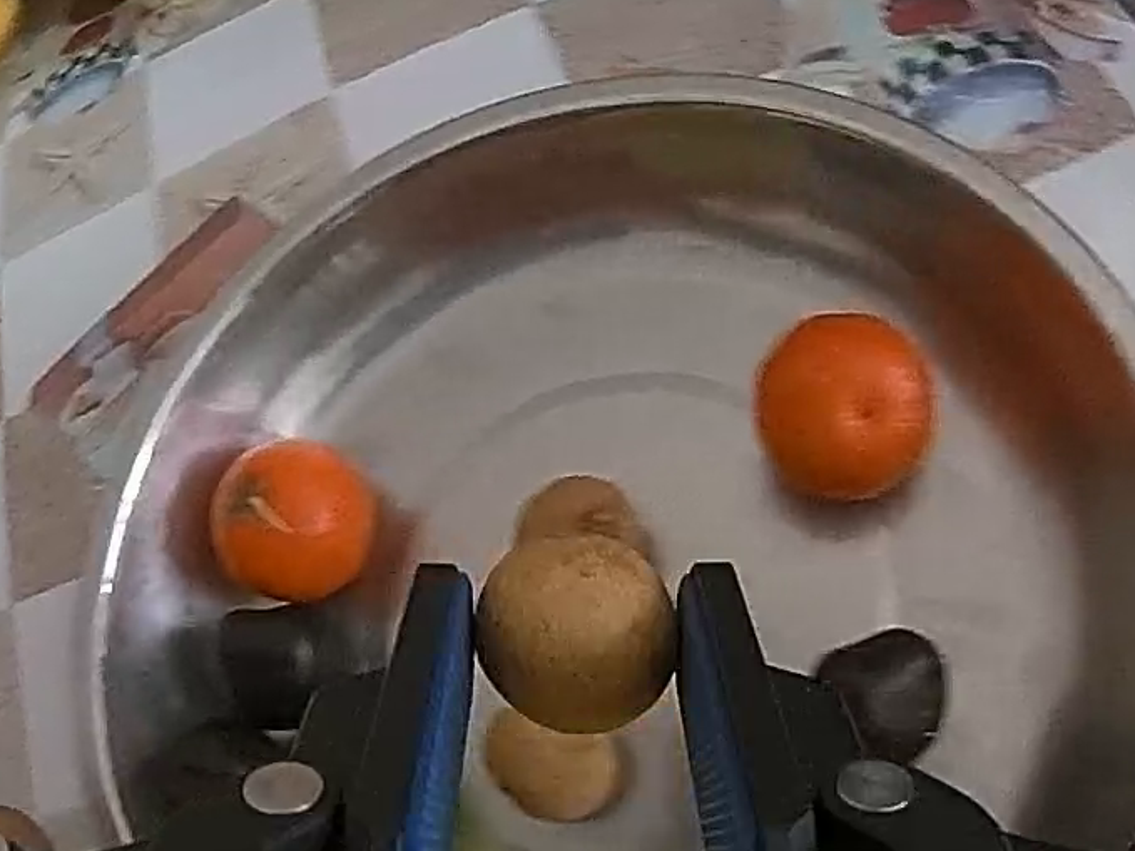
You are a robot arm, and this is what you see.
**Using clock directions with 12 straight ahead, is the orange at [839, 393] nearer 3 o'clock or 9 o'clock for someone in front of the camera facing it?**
9 o'clock

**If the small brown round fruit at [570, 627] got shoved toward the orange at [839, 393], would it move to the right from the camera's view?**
yes

